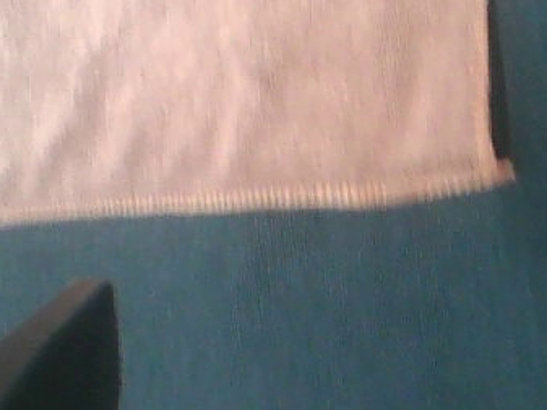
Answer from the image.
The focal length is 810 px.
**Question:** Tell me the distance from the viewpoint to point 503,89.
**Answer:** 21.1 centimeters

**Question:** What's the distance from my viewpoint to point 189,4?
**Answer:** 25.9 centimeters

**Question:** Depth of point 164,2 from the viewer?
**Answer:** 26.3 centimeters

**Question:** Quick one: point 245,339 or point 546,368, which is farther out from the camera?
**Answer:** Point 245,339

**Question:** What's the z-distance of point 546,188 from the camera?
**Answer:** 20.8 centimeters

